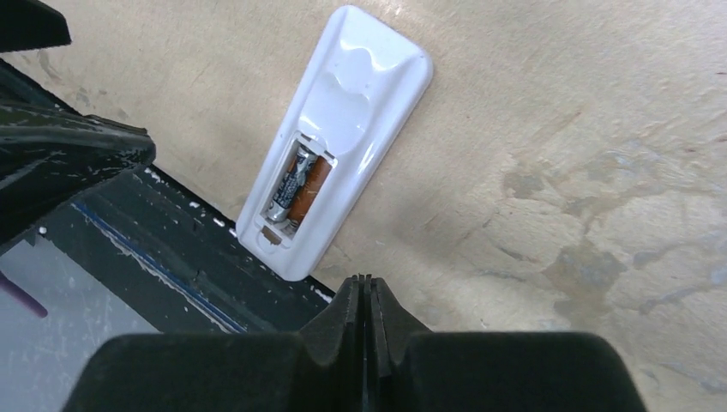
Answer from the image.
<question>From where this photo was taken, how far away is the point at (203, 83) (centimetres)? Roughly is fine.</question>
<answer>Its depth is about 20cm.</answer>
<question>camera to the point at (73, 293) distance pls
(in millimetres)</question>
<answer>Approximately 296mm.</answer>
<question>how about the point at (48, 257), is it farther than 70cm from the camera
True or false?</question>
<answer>false</answer>
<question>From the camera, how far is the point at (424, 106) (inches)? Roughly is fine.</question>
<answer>Roughly 6in from the viewpoint.</answer>
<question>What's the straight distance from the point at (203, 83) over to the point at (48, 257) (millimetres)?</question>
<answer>Roughly 219mm in a straight line.</answer>
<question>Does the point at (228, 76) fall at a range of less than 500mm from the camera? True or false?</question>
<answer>true</answer>
